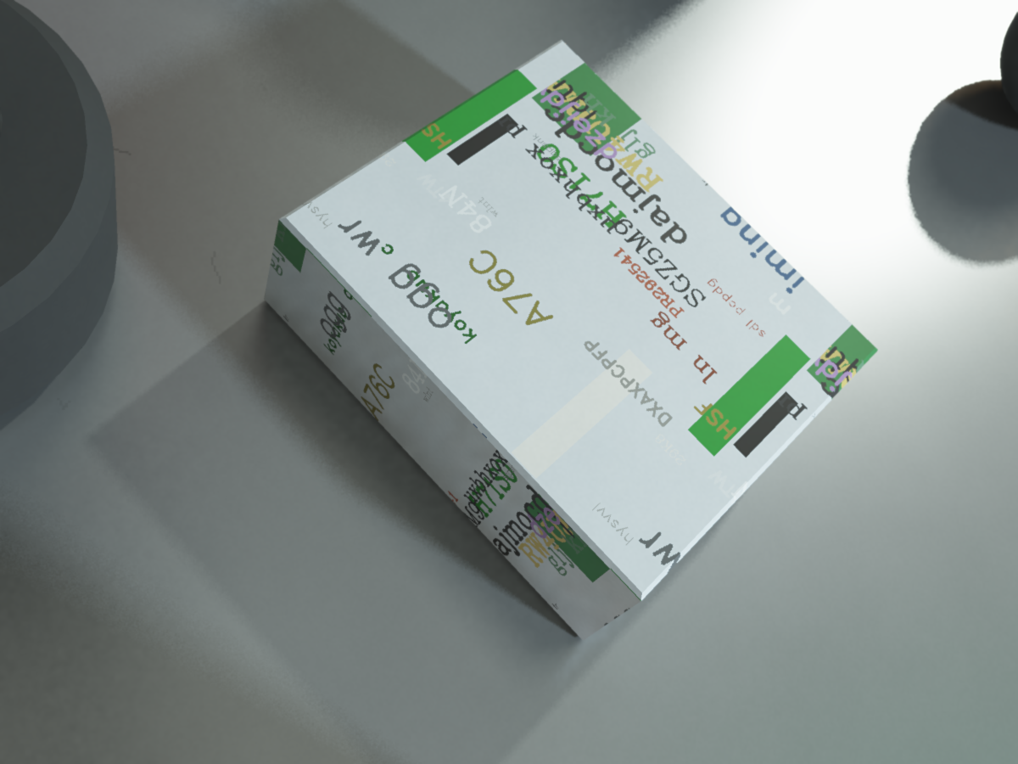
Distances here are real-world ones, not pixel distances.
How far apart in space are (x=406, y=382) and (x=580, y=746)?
0.229ft

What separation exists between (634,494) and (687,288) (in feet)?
0.142

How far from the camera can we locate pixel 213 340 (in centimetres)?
21.2

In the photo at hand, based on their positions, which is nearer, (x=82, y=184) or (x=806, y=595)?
(x=82, y=184)

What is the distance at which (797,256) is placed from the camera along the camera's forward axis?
0.260 meters

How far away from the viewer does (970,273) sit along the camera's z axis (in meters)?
0.273

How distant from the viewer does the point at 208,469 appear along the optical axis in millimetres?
201

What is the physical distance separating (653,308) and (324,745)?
0.094 m

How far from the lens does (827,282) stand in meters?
0.259

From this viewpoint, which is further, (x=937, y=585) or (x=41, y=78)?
(x=937, y=585)

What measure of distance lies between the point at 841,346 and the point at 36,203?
0.465ft

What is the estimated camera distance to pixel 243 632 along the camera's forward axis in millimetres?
191

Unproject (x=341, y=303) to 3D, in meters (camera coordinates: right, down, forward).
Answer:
(-0.029, -0.013, 0.195)

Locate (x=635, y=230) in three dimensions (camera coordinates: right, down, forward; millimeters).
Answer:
(24, -28, 212)

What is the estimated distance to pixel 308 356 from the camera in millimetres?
216

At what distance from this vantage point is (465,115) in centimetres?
21.3

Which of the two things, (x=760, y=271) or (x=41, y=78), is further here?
(x=760, y=271)
